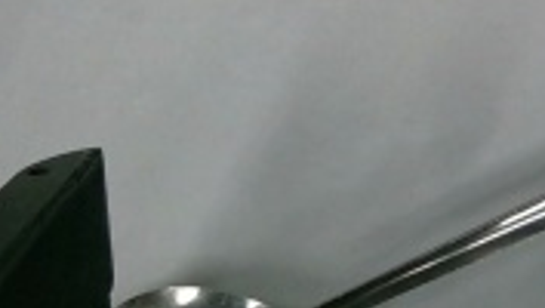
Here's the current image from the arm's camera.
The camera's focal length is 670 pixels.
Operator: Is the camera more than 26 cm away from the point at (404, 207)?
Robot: no
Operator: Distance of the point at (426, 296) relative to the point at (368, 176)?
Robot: Looks like 2.8 cm.
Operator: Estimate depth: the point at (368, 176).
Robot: 14.0 cm or so.
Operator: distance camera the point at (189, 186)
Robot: 14.5 cm, roughly.
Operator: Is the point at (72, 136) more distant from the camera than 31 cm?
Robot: no
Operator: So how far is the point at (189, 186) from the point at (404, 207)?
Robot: roughly 4.6 cm
